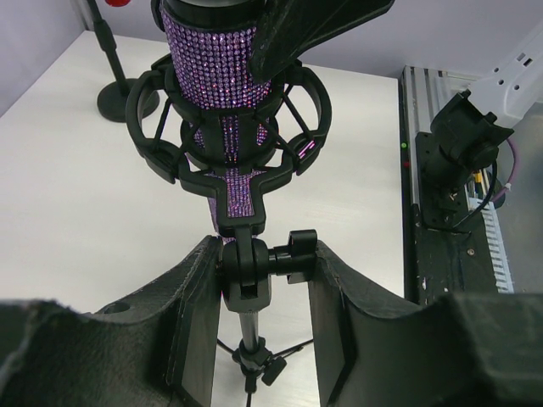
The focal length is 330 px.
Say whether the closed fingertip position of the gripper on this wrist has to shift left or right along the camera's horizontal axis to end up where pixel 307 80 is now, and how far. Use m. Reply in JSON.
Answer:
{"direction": "right", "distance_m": 0.022}

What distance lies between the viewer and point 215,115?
5.33 inches

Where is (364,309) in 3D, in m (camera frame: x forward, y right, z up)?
(0.071, 0.020, -0.022)

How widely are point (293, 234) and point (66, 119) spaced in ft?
2.003

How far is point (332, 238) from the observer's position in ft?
1.554

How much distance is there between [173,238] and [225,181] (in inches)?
13.78

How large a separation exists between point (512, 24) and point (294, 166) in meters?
0.723

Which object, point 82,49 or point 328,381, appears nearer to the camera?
point 328,381

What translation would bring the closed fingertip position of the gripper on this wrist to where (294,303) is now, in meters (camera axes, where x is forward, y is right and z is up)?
(0.270, 0.032, -0.105)

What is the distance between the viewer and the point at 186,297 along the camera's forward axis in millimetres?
82

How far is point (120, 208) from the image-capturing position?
0.486m

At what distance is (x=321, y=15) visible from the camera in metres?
0.128

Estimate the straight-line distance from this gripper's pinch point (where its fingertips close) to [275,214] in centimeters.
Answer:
34.3

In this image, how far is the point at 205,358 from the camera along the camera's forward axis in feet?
0.242

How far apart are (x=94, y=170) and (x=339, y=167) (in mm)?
392

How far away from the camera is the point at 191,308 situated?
0.243ft

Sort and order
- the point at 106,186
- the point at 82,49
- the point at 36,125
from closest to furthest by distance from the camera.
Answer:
the point at 106,186, the point at 36,125, the point at 82,49

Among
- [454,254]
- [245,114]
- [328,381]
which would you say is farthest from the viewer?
[454,254]

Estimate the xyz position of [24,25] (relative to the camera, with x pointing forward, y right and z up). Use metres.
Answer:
(0.612, -0.460, 0.333)

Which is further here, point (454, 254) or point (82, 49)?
point (82, 49)

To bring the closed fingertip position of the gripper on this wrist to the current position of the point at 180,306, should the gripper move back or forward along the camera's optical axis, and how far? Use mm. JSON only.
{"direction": "back", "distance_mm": 75}

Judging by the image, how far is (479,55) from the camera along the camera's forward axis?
0.675 meters

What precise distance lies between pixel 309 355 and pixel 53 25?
0.841 m

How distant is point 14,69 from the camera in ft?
2.003

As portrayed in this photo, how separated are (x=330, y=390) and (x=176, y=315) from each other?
40mm

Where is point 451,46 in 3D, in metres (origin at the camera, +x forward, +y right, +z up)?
(0.671, 0.365, 0.324)

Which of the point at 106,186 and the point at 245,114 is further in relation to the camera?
the point at 106,186
